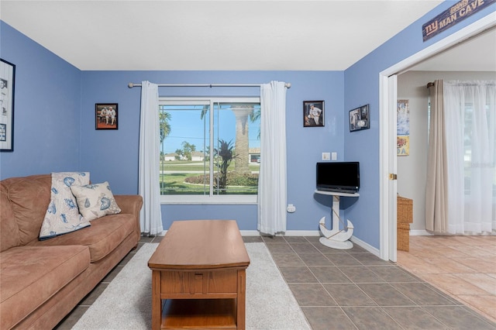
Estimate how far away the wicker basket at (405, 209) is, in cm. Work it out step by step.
Opposite edges: (405, 197), (405, 223)
Real size ~ 34.1 cm
Size in the image = 223 - 197 = 26 px
Focal length ~ 210 px
Depth = focal length * real size / size in the image = 210 * 34.1 / 26 = 275.4 cm
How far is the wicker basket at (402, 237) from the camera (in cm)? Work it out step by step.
Opposite edges: (403, 223), (403, 251)
Real size ~ 36.7 cm
Size in the image = 251 - 223 = 28 px
Depth = focal length * real size / size in the image = 210 * 36.7 / 28 = 275.3 cm
